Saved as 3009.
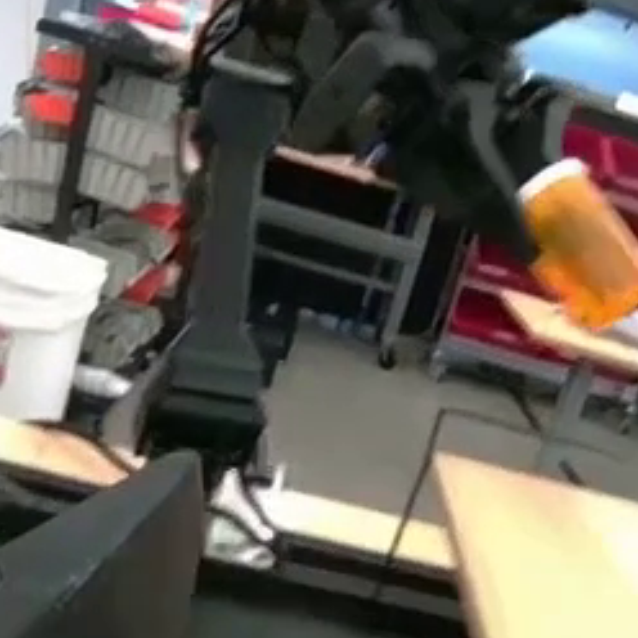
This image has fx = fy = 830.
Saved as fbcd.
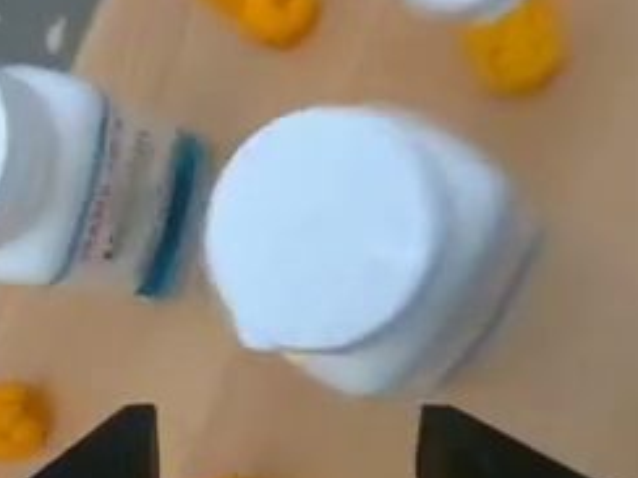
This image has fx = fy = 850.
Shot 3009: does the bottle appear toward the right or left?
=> right
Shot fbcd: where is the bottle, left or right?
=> left
